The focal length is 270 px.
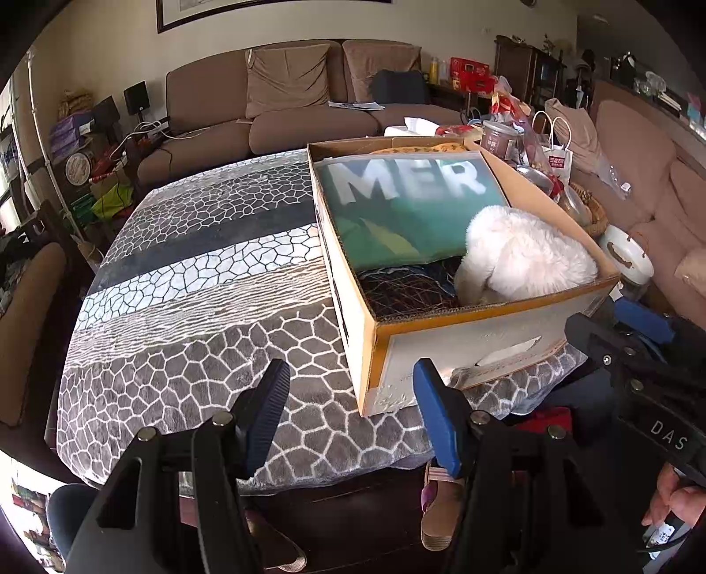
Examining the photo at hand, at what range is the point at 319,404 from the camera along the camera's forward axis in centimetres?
26.6

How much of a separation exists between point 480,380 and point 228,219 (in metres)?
0.52

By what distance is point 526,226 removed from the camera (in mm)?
196

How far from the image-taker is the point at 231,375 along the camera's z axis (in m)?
0.28

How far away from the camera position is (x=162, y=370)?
28.3cm

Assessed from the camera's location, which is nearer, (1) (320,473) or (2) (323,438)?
(1) (320,473)

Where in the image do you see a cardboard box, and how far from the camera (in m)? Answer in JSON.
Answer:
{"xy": [467, 349], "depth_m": 0.180}

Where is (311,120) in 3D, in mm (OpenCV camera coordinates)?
(-198, -855, 1119)

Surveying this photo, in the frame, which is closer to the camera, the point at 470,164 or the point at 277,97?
the point at 470,164

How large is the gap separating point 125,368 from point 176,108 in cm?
182.2

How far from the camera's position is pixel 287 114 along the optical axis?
119.7cm

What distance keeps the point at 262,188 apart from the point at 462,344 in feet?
1.92

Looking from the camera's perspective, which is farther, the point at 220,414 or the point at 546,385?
the point at 546,385

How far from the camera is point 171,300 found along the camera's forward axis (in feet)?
1.19

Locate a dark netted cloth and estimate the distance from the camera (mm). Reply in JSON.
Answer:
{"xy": [410, 291], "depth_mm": 263}

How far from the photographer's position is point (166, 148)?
3.307 feet

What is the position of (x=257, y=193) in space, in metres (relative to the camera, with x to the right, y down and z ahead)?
(-0.222, -0.242, 0.578)

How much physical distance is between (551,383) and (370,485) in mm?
455

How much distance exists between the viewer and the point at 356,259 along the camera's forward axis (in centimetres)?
27.7
